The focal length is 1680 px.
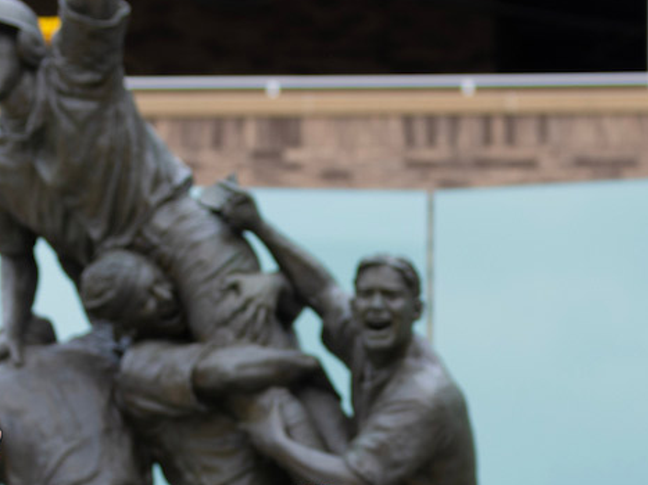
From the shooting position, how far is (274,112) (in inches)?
498

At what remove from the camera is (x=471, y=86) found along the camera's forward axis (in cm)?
1266

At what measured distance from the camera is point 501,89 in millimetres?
12791

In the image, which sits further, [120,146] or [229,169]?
[229,169]

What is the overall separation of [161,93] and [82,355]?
7.42 m

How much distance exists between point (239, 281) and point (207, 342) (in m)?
0.22

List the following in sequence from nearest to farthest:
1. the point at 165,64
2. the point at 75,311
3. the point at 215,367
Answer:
the point at 215,367 < the point at 75,311 < the point at 165,64

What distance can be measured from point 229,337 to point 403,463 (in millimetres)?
689

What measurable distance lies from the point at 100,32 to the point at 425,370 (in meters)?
1.45

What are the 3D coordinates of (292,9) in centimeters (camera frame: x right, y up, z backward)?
(-37, 268, -1947)

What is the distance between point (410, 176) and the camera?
12.6m

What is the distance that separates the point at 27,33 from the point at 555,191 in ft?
15.5

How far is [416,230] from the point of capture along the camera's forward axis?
9342 millimetres

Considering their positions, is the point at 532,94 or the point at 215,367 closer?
the point at 215,367

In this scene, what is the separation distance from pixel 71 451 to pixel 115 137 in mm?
1005

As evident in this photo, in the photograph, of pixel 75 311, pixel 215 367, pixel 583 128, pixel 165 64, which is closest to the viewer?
pixel 215 367

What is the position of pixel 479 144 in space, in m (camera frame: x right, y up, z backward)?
(1.16, 0.73, -12.62)

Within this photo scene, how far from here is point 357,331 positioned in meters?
5.32

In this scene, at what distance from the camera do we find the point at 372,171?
497 inches

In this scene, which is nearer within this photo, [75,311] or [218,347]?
[218,347]

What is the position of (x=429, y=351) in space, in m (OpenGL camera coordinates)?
(0.34, -0.35, -5.34)

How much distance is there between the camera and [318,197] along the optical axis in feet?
30.5

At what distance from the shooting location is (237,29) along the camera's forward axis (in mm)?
19483
